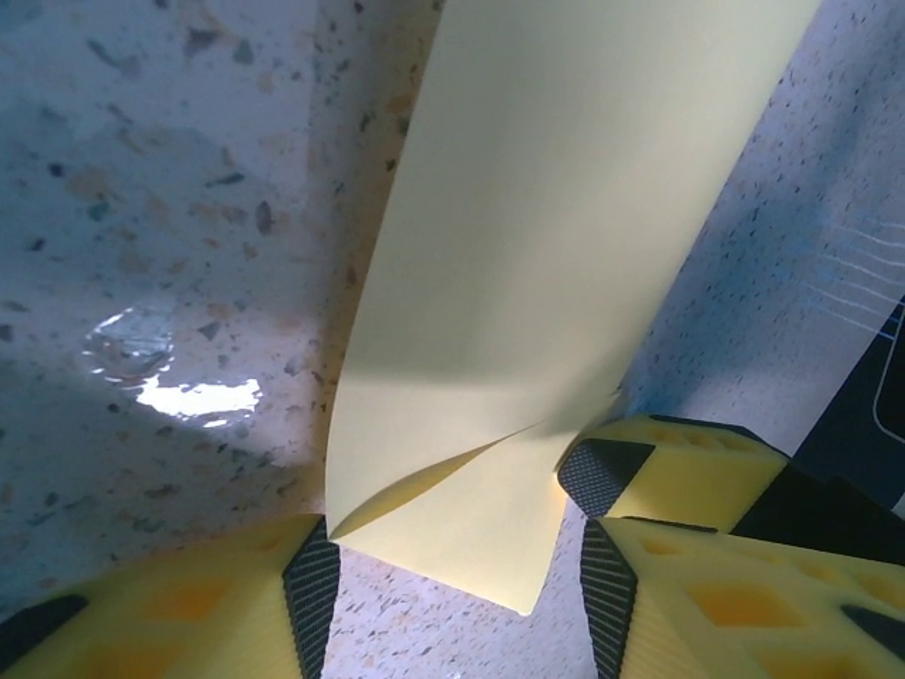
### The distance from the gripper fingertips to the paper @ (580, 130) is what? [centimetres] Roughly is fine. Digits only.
7

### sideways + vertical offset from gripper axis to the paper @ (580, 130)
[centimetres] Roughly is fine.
right 2, then up 6

